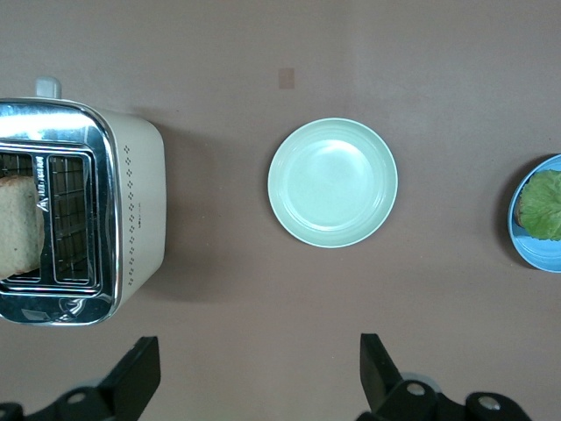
> Give a pixel on the toaster, and its distance along the optical axis in cm.
[132, 211], 39.8 centimeters
